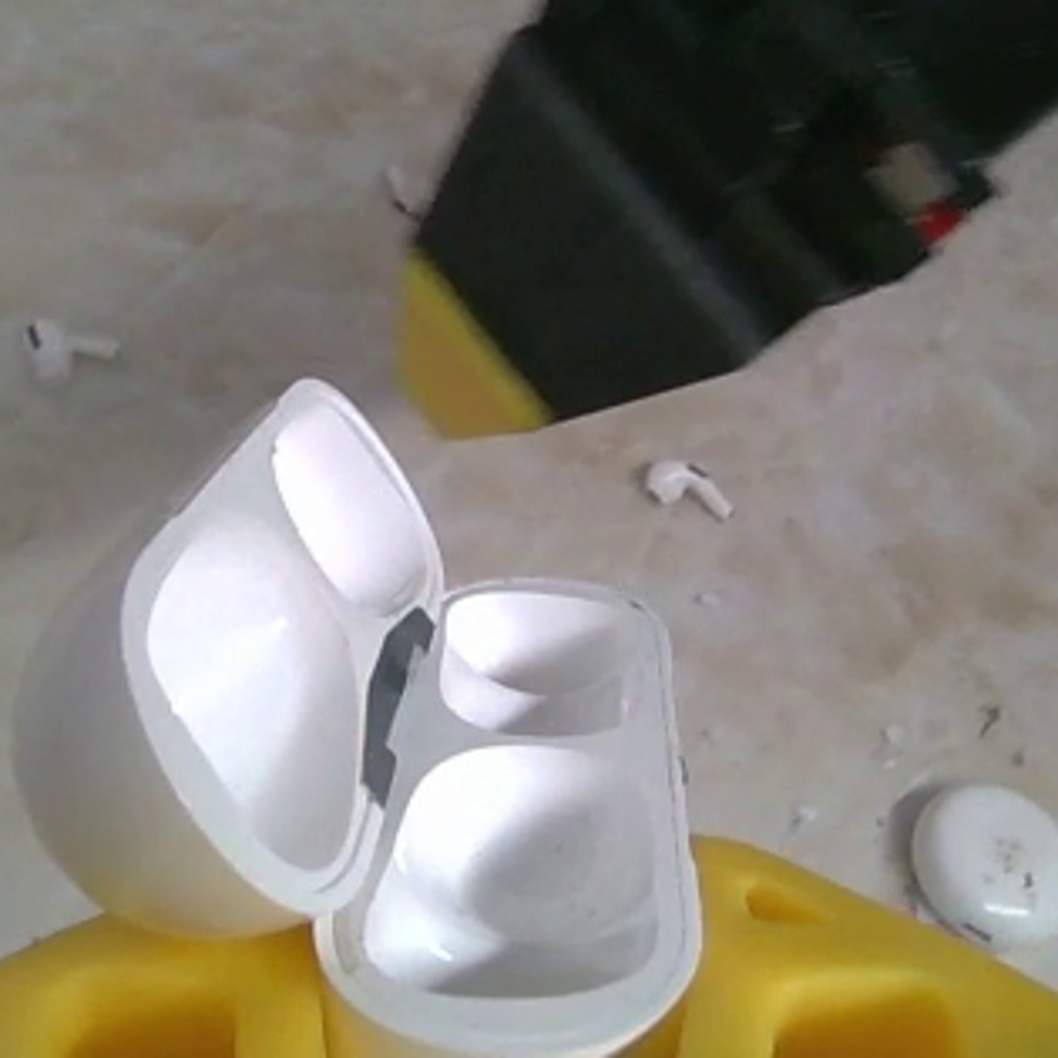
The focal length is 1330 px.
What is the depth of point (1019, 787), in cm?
42.7
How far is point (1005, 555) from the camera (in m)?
0.497
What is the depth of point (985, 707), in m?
0.445
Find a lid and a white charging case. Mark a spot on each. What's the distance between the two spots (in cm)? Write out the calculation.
Lid: at (213, 693), depth ≈ 7.3 cm
White charging case: at (270, 730), depth ≈ 7.7 cm
Gap in the image plane ≈ 0.4 cm
Depth gap = 7.7 - 7.3 = 0.4 cm
Distance = √(gap in the image plane² + depth gap²) = √(0.4² + 0.4²) = 0.6 cm
